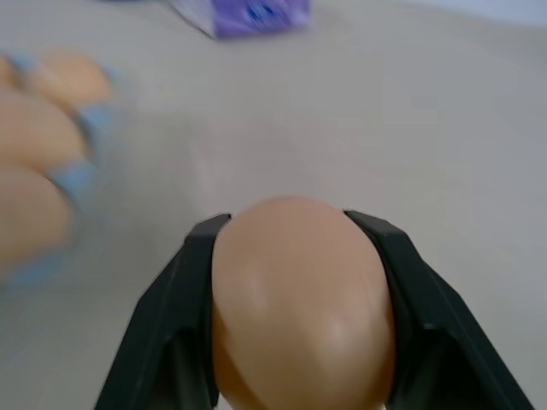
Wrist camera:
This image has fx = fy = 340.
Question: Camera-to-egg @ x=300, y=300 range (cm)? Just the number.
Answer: 5.9

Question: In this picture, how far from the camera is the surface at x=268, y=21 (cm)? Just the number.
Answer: 37.2

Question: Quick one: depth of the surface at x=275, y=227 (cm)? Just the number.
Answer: 7.0

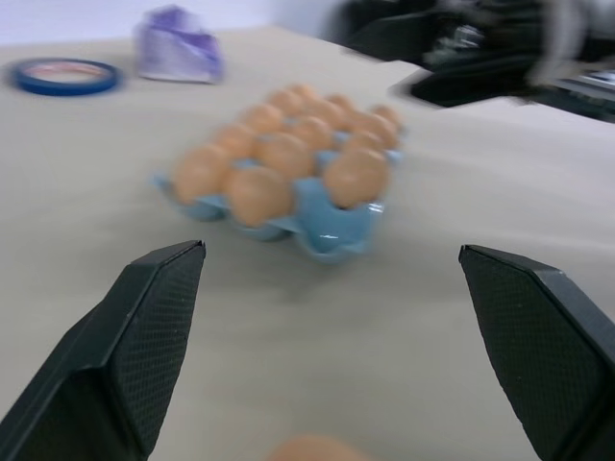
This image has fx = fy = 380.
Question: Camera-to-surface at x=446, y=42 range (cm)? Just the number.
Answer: 25.9

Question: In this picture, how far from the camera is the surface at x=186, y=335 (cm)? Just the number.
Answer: 8.8

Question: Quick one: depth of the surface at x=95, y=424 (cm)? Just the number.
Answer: 5.8

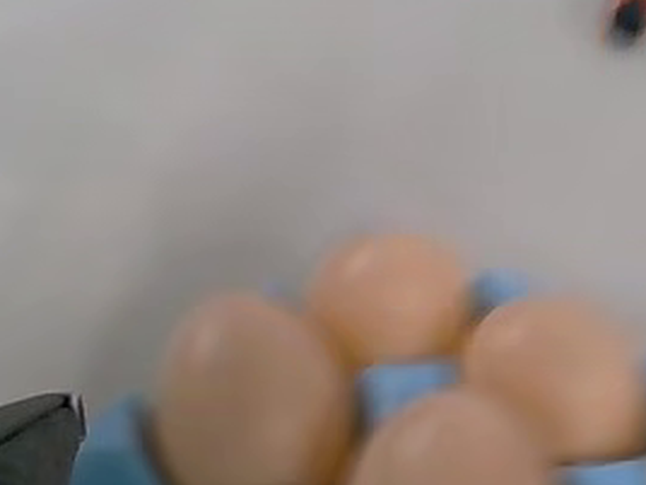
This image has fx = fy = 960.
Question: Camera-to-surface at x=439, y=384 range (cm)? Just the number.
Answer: 19.3

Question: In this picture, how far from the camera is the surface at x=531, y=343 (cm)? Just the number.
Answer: 18.7

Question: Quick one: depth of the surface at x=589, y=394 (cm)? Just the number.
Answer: 18.1

